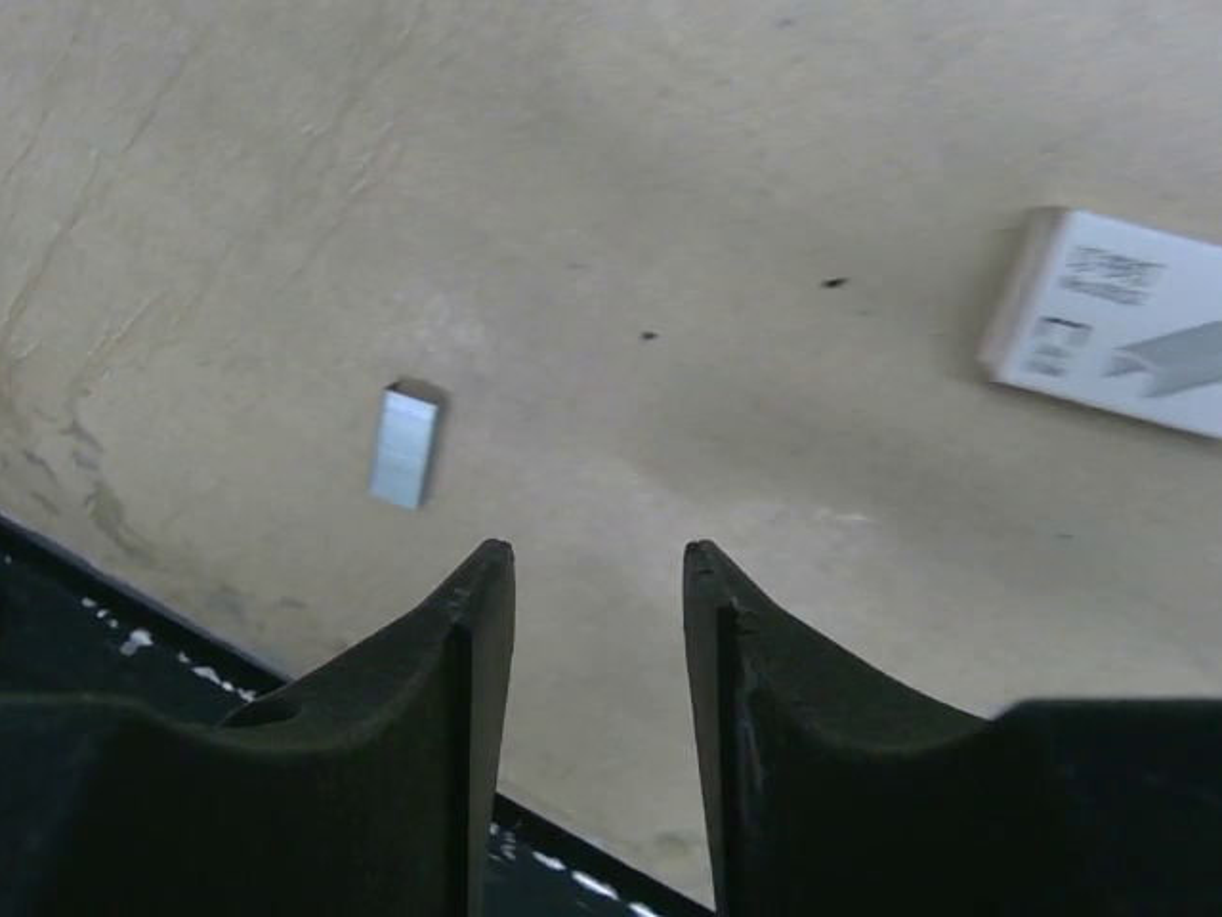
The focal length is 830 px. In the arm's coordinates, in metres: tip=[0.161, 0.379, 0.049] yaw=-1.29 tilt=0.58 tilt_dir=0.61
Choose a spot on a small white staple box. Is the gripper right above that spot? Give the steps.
Small white staple box: at (1219, 342)
Going straight down, the gripper lands at: (637, 481)
Error right in the picture ~ 0.102 m
Error up in the picture ~ 0.038 m
Picture right, in the arm's axes = (cos(yaw), sin(yaw)) = (cos(-1.29), sin(-1.29)) = (0.277, -0.961)
Picture up, in the arm's axes = (-sin(yaw), cos(yaw)) = (0.961, 0.277)
Move = error right * picture right + error up * picture up = 0.102 * (0.277, -0.961) + 0.038 * (0.961, 0.277) = (0.065, -0.087) m
Target = tip + move = (0.161, 0.379) + (0.065, -0.087) = (0.226, 0.292) m
Distance to move = sqrt(0.065**2 + (-0.087)**2) = 0.109 m
Lined up (within 0.02 m)? 0.109 >= 0.02, so no
